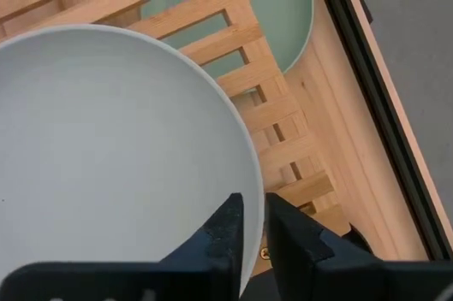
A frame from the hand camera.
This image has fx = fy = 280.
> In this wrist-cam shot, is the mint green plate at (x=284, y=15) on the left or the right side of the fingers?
Looks like right.
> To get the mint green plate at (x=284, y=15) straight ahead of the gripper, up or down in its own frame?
In the gripper's frame, the vertical direction toward the mint green plate at (x=284, y=15) is up.
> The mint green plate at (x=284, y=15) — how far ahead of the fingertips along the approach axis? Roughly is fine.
The mint green plate at (x=284, y=15) is 27 cm ahead.
